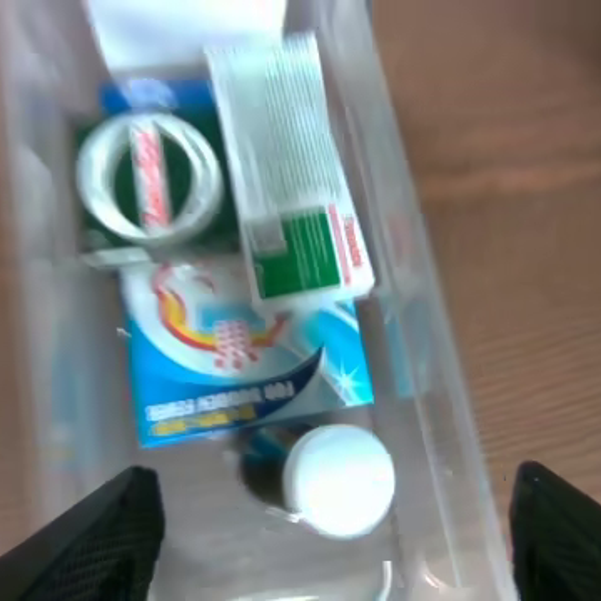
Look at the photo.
- gripper advance to level with the tape roll at x=147, y=176: 6 inches
- forward TCP travel left to the blue packet at x=247, y=368: 5 inches
- the tape roll at x=147, y=176 horizontal side vs hand: Left
- Image up/down needed from the tool axis for the tape roll at x=147, y=176: Up
